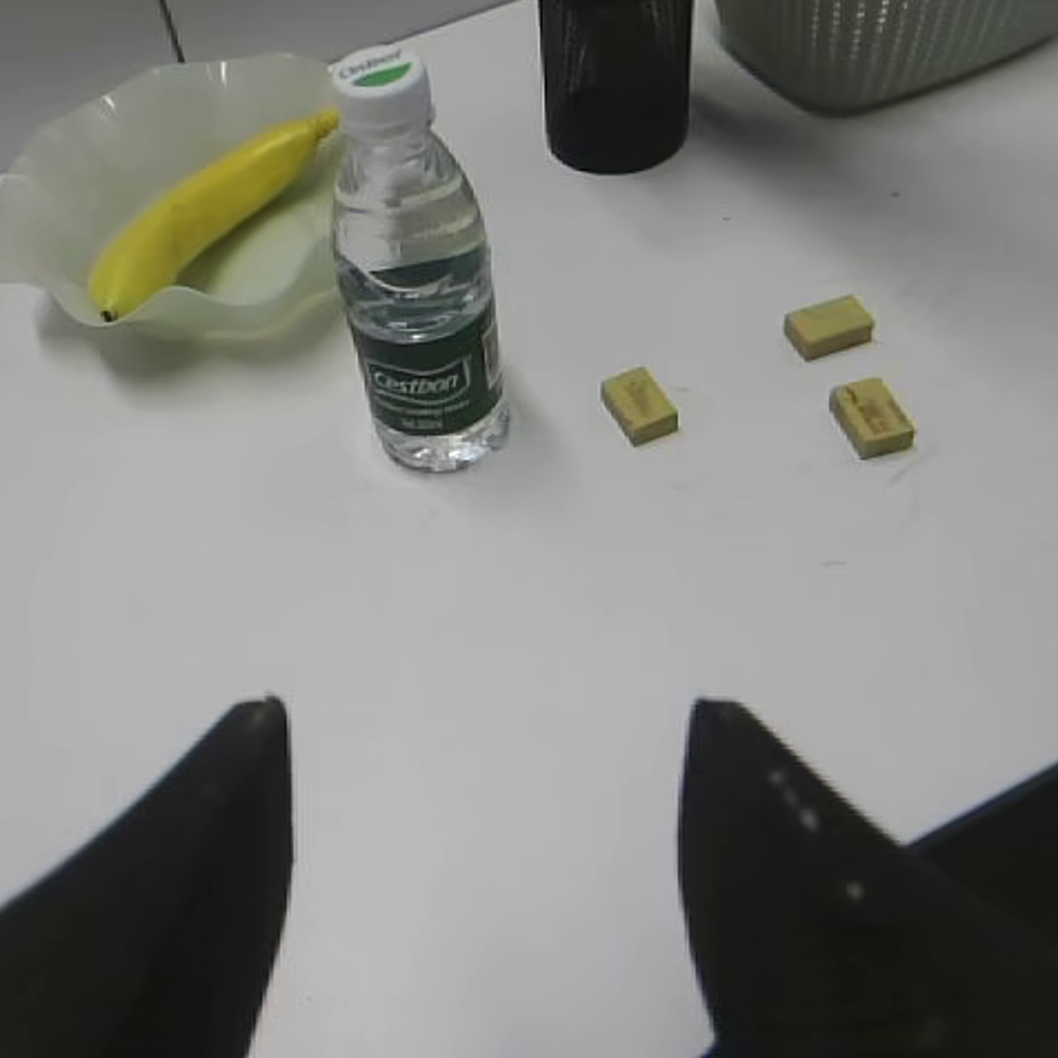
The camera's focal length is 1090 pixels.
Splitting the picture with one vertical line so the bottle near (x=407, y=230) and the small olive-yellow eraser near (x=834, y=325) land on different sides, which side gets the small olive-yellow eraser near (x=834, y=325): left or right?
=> Right
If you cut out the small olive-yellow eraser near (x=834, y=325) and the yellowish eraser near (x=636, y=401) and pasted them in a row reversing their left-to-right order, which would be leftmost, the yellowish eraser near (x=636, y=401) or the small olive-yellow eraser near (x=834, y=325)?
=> The small olive-yellow eraser
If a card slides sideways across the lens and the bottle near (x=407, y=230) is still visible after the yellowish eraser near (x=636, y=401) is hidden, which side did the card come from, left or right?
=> Right
